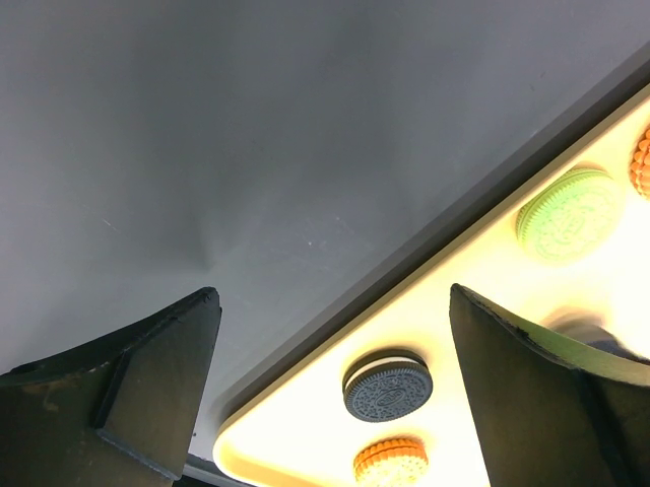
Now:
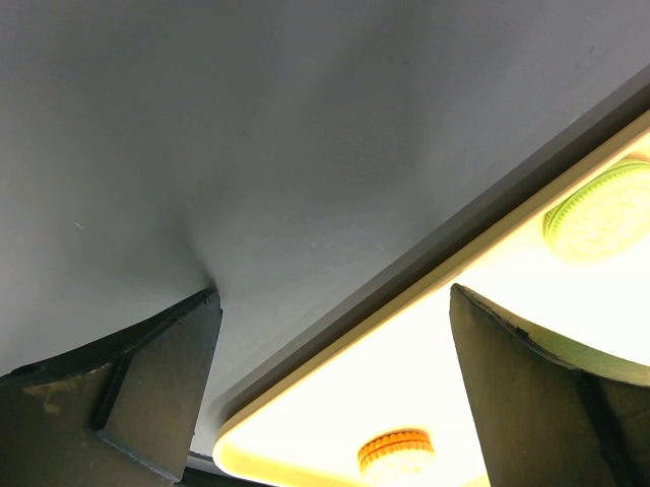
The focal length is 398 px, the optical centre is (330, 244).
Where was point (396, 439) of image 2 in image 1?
[390, 446]
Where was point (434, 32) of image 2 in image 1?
[408, 59]
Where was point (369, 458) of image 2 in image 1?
[364, 464]
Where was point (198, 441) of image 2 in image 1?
[199, 443]
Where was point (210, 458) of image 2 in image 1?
[210, 462]
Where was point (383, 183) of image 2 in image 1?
[370, 187]
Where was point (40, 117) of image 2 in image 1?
[80, 126]
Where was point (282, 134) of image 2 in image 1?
[282, 143]
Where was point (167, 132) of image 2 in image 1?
[184, 140]
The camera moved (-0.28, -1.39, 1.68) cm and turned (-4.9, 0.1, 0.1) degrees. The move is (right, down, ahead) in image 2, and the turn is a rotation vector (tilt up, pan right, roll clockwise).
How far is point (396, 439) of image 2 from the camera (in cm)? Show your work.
Same point in image 1: (390, 446)
Lens distortion: small
Without the rotation = (390, 446) rotated by (4.9, -0.1, -0.1) degrees = (387, 405)
Disparity in y = 405 - 439 = -34 px
Pixels from centre = 405 - 244 = 161 px
Depth = (focal length * move down - pixels from centre * move ahead) / disparity = (398 * (-1.39) - 161 * 1.68) / (-34) = (-553.22 - 270.48) / (-34) = -823.7 / (-34) = 24.2 cm
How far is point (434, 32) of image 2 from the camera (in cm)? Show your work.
Same point in image 1: (408, 59)
Lens distortion: small
Without the rotation = (408, 59) rotated by (4.9, -0.1, -0.1) degrees = (410, 16)
Disparity in x = 410 - 434 = -24 px
Pixels from centre = 410 - 330 = 80 px
Depth = (focal length * move right - pixels from centre * move ahead) / disparity = (398 * (-0.28) - 80 * 1.68) / (-24) = (-111.44 - 134.4) / (-24) = -245.84 / (-24) = 10.2 cm
